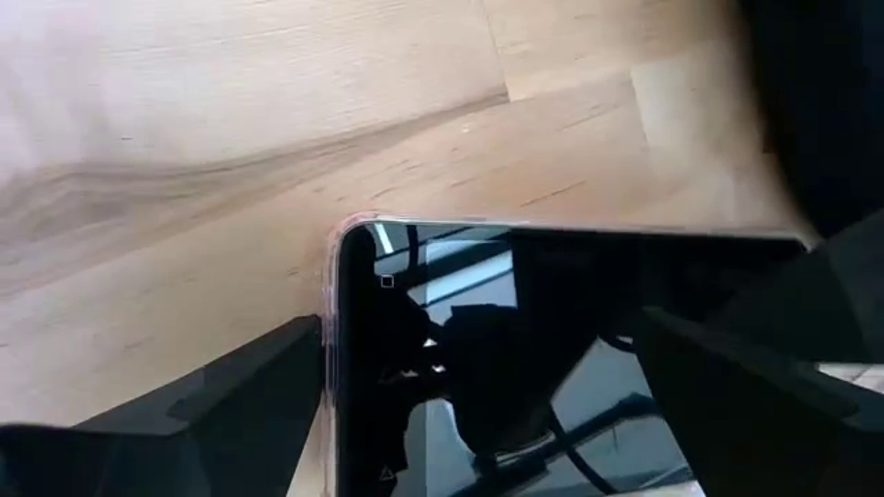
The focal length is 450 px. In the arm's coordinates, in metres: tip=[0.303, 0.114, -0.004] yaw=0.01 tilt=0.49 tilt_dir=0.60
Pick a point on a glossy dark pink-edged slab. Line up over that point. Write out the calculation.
Glossy dark pink-edged slab: pixel (553, 361)
Where the gripper would land: (480, 327)
Offset right in the image ≈ 0.022 m
Offset up in the image ≈ -0.011 m
Image right, in the arm's axes = (cos(yaw), sin(yaw)) = (cos(0.01), sin(0.01)) = (1.000, 0.010)
Image up, in the arm's axes = (-sin(yaw), cos(yaw)) = (-0.010, 1.000)
Move = offset right · image right + offset up · image up = 0.022 · (1.000, 0.010) + (-0.011) · (-0.010, 1.000) = (0.022, -0.011) m
Target = tip + move = (0.303, 0.114) + (0.022, -0.011) = (0.325, 0.103) m
Distance to move = √(0.022² + (-0.011)²) = 0.025 m
Already lined up (within 0.02 m)? 0.025 ≥ 0.02, so no
